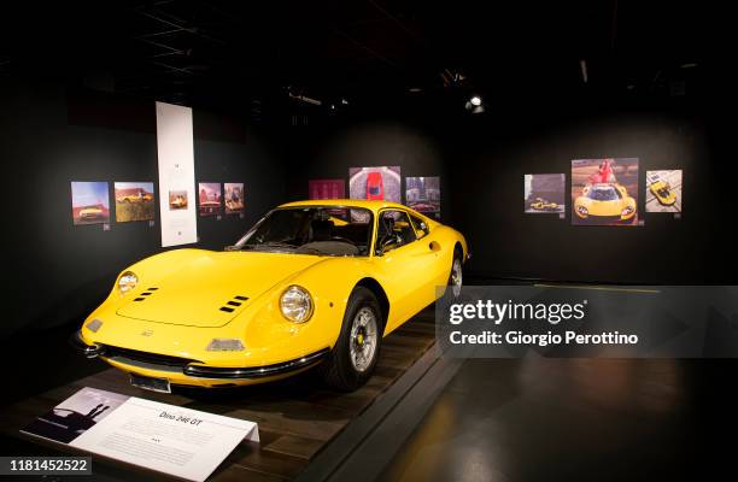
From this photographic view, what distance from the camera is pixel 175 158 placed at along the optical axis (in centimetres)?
702

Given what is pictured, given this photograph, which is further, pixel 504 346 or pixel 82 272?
pixel 82 272

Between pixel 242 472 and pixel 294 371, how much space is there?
0.58 m

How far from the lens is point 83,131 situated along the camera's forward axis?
575 centimetres

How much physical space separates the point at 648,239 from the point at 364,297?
5512 millimetres

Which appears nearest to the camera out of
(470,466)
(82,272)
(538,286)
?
(470,466)

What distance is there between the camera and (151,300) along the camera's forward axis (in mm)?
3125

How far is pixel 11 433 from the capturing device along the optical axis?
112 inches

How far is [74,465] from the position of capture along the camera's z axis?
248 cm

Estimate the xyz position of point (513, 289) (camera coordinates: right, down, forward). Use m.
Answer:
(2.11, 0.72, 7.14)

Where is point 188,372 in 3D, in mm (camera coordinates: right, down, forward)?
(-964, 706, 2605)

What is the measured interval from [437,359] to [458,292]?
1.99 metres

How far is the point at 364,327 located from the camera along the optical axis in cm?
346

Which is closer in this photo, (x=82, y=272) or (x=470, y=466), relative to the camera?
(x=470, y=466)

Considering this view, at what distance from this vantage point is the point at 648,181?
696cm

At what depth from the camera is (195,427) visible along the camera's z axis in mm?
2518

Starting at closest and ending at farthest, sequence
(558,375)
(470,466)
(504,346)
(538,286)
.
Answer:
(470,466), (558,375), (504,346), (538,286)

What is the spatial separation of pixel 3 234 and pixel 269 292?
3710 mm

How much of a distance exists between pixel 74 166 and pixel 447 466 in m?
5.32

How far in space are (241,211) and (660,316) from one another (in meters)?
6.36

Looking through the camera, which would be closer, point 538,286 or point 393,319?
point 393,319

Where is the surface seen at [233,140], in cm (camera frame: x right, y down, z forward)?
(-226, -168, 812)

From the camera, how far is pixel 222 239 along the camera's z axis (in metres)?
8.06
